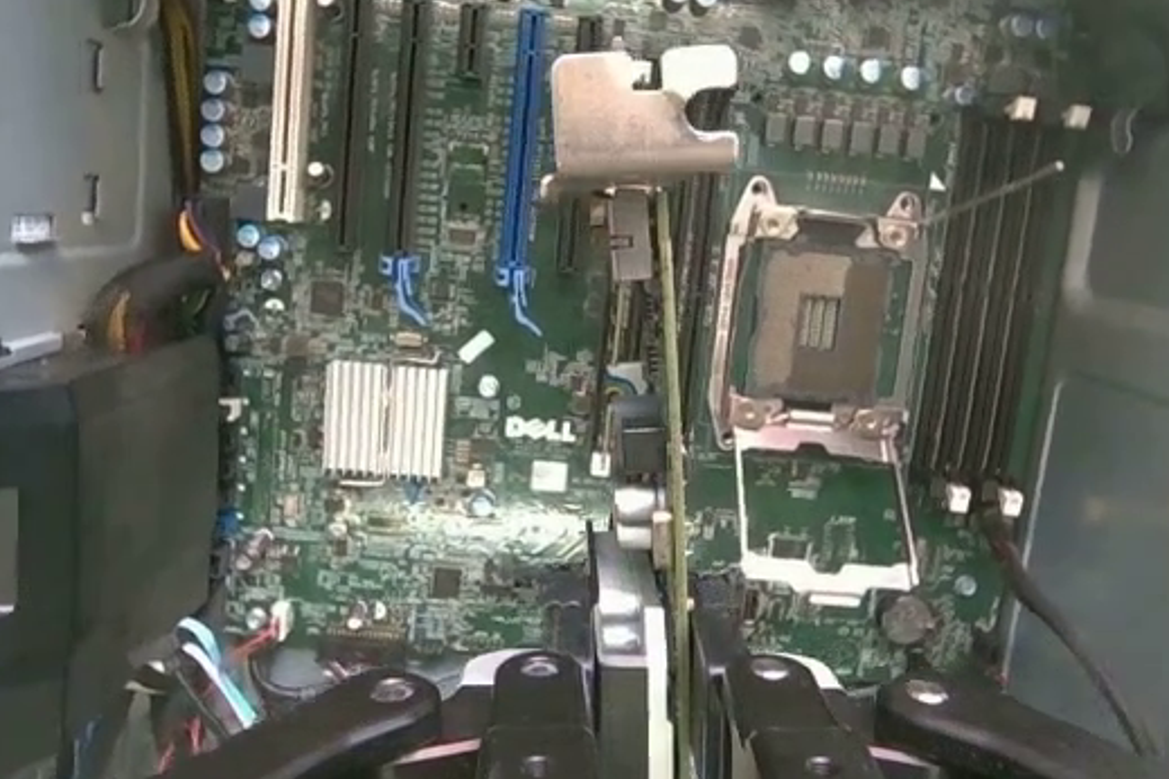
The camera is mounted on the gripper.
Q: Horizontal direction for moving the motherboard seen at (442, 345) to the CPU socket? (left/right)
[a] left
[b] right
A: b
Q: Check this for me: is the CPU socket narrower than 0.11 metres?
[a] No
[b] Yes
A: b
